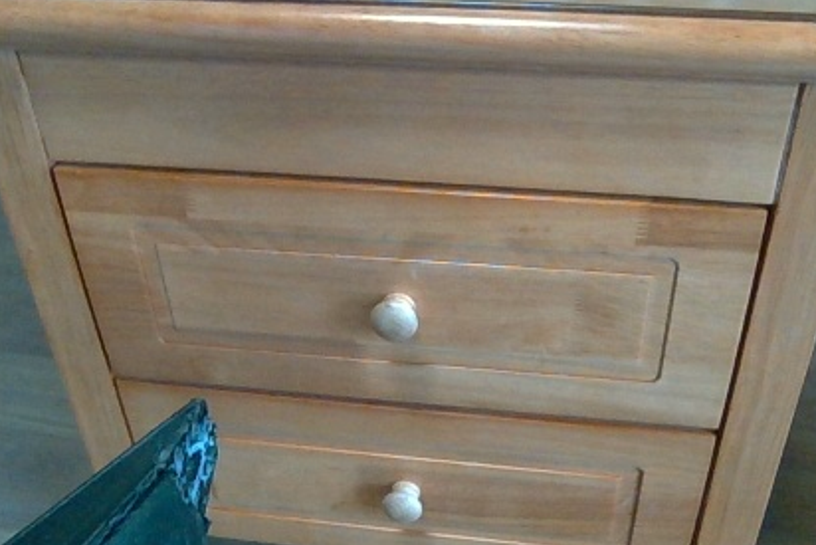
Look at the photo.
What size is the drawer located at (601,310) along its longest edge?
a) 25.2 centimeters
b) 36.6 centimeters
b) 36.6 centimeters
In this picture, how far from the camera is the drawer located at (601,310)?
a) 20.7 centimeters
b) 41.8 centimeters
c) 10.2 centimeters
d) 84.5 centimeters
b) 41.8 centimeters
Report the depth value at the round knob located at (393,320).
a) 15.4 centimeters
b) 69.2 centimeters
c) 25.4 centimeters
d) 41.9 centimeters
d) 41.9 centimeters
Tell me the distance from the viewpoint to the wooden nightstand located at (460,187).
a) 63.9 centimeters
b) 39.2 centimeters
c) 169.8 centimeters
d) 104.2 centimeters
b) 39.2 centimeters
